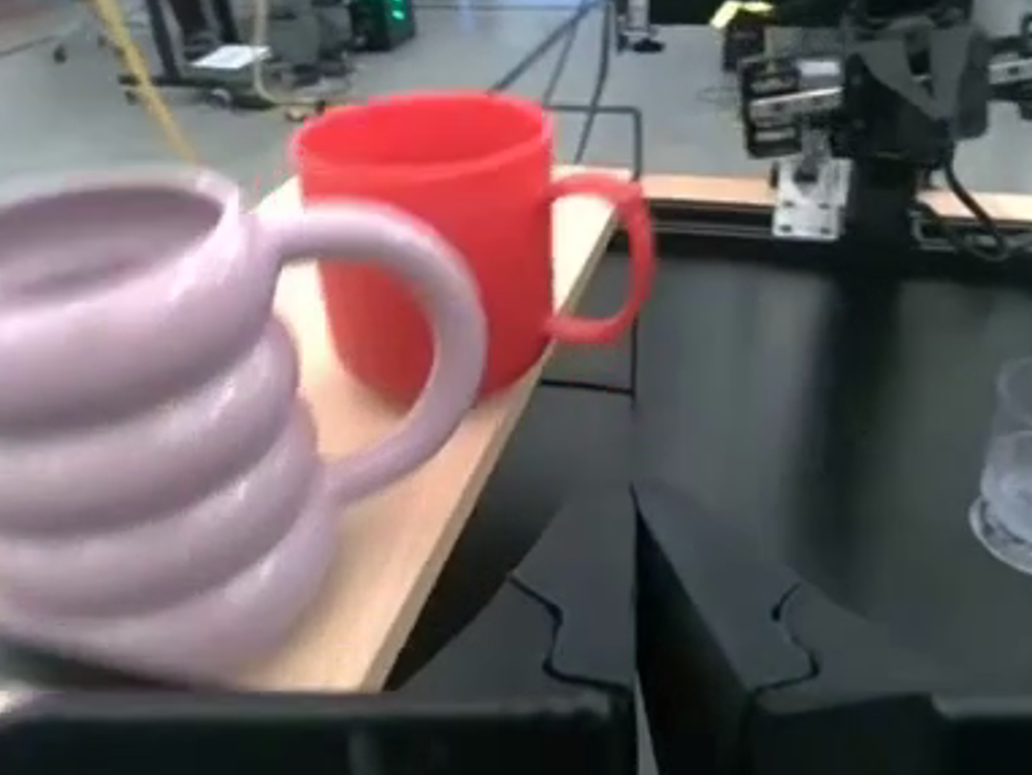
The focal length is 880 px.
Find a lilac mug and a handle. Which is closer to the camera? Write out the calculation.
Lilac mug: at (69, 342), depth ~ 16.0 cm
Handle: at (334, 231), depth ~ 21.0 cm
Comparison: 16.0 < 21.0
Answer: lilac mug
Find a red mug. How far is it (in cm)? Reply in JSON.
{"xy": [461, 191], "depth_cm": 26.2}
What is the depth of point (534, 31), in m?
4.937
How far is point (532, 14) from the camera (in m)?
5.091
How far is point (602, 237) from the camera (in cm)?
45.1
